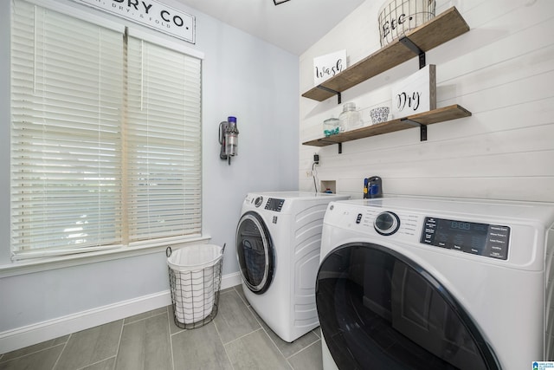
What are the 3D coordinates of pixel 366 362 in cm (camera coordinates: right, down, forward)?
(33, 66, 74)

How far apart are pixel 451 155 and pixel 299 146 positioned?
1432mm

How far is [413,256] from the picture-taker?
0.61 meters

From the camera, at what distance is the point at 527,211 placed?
63 centimetres

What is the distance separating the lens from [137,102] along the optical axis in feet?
5.09

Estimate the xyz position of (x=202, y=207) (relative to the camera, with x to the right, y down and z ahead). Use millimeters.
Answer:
(-666, 202, 1790)

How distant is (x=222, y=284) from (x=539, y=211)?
2.00 meters

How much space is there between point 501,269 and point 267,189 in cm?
179

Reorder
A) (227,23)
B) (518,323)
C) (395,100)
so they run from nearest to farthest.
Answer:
(518,323)
(395,100)
(227,23)

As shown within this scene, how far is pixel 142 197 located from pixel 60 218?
464 mm

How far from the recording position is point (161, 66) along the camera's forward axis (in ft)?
5.36

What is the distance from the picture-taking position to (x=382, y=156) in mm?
1520

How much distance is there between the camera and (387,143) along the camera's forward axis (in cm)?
148

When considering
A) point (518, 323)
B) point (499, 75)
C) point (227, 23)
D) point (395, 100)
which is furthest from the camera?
point (227, 23)

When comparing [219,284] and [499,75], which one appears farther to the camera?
[219,284]

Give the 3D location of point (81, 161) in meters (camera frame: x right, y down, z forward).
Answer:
(-1.34, -0.16, 1.36)

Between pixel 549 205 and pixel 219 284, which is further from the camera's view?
pixel 219 284

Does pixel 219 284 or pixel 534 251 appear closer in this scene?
pixel 534 251

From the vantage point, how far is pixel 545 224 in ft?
1.61

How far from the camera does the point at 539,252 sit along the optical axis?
0.45 m

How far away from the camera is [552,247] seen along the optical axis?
677mm

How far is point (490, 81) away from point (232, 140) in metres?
1.67

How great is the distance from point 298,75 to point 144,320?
276cm
